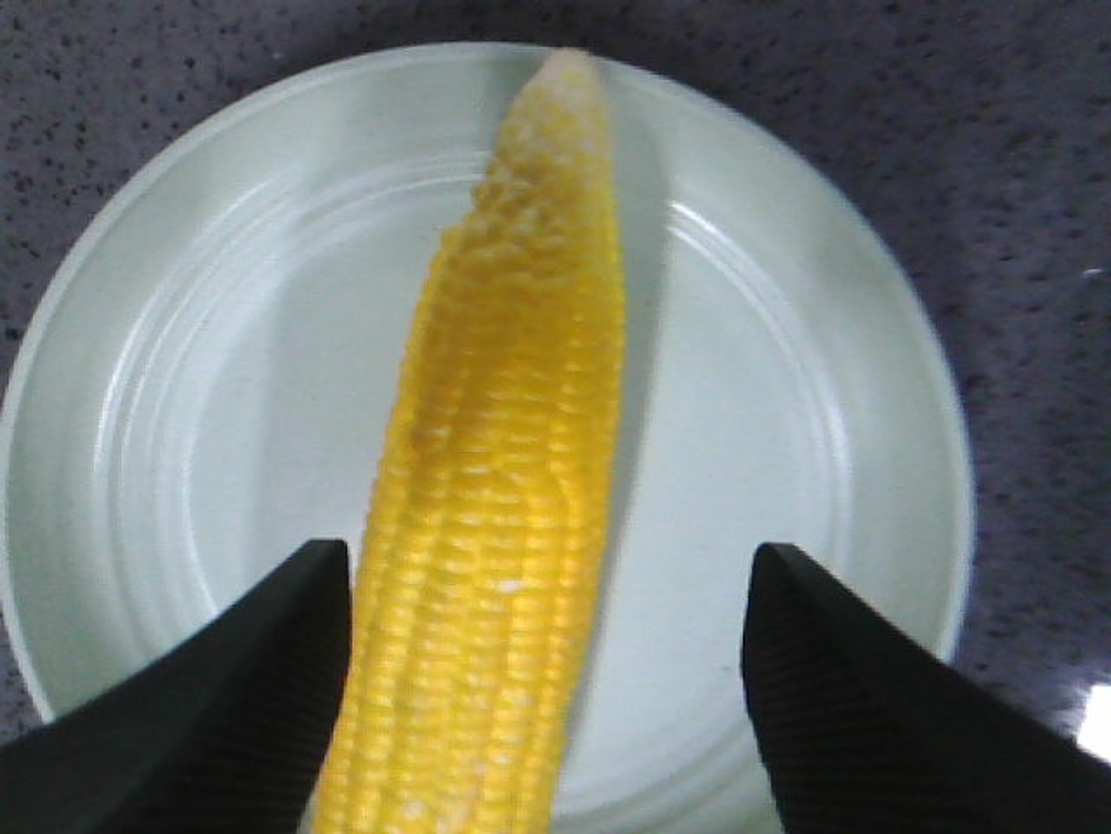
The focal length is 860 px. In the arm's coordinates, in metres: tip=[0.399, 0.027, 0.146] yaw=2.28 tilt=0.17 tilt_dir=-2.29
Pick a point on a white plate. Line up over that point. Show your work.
White plate: pixel (205, 374)
Spot straight below the gripper: (556, 550)
Offset right in the image ≈ -0.075 m
Offset up in the image ≈ 0.019 m
Image right, in the arm's axes = (cos(yaw), sin(yaw)) = (cos(2.28), sin(2.28)) = (-0.651, 0.759)
Image up, in the arm's axes = (-sin(yaw), cos(yaw)) = (-0.759, -0.651)
Move = offset right × image right + offset up × image up = -0.075 × (-0.651, 0.759) + 0.019 × (-0.759, -0.651) = (0.034, -0.069) m
Target = tip + move = (0.399, 0.027) + (0.034, -0.069) = (0.433, -0.042) m
Distance to move = √(0.034² + (-0.069)²) = 0.077 m
Already lined up (within 0.02 m)? 0.077 ≥ 0.02, so no
